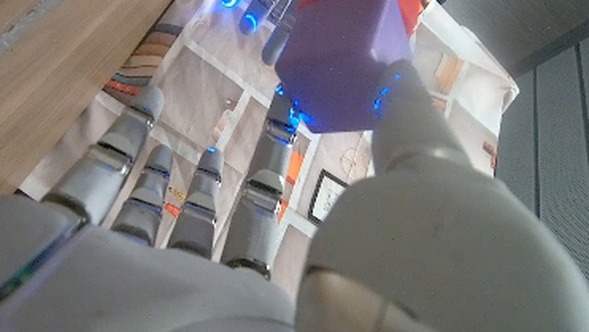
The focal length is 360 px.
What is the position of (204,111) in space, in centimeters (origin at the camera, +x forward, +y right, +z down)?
(59.8, -16.0, -8.7)

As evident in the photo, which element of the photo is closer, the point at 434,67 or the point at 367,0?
the point at 367,0

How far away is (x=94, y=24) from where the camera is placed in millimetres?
392

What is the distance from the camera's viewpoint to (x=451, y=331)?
5.2 centimetres

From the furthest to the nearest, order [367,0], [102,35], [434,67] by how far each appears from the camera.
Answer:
1. [434,67]
2. [102,35]
3. [367,0]

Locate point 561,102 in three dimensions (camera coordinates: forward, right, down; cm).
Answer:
(196.5, 125.5, -28.5)

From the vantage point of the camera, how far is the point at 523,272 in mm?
56

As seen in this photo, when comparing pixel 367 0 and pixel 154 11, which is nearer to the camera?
pixel 367 0

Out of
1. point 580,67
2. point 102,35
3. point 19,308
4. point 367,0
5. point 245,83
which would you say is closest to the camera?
point 19,308

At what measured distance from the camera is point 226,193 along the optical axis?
58.0 cm

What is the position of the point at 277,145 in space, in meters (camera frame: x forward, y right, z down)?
(0.151, -0.009, -0.008)

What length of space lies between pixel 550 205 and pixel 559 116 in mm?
466

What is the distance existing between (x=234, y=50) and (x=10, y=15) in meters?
0.451

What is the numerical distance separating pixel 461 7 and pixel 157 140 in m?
1.970

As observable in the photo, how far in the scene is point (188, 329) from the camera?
0.191ft

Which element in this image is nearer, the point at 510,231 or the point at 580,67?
the point at 510,231

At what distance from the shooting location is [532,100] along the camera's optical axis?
2064mm

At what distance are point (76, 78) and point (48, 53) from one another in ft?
0.350

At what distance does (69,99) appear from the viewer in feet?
1.429

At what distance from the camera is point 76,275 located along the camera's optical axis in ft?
0.186

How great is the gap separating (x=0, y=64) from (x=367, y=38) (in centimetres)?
30.8

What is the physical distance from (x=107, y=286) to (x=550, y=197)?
6.541 feet

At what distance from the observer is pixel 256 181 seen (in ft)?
0.466
